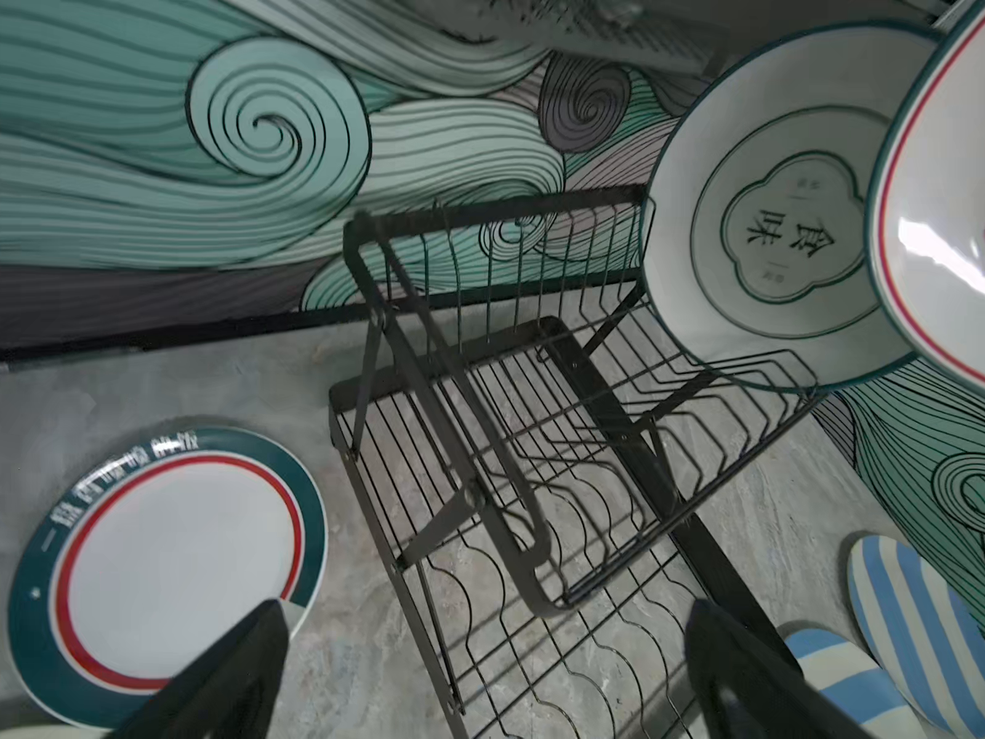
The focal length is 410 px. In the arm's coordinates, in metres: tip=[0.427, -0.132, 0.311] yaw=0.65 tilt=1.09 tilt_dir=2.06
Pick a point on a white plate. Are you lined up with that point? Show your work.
White plate: pixel (976, 224)
Spot straight below the gripper: (381, 661)
Gap right in the picture ≈ 0.229 m
Gap up in the picture ≈ 0.154 m
Picture right, in the arm's axes = (cos(yaw), sin(yaw)) = (cos(0.65), sin(0.65)) = (0.796, 0.605)
Picture up, in the arm's axes = (-sin(yaw), cos(yaw)) = (-0.605, 0.796)
Move = gap right · picture right + gap up · picture up = 0.229 · (0.796, 0.605) + 0.154 · (-0.605, 0.796) = (0.089, 0.261) m
New position = tip + move = (0.427, -0.132) + (0.089, 0.261) = (0.516, 0.129) m
Length of the move = √(0.089² + 0.261²) = 0.276 m
Lined up (within 0.02 m)? 0.276 ≥ 0.02, so no
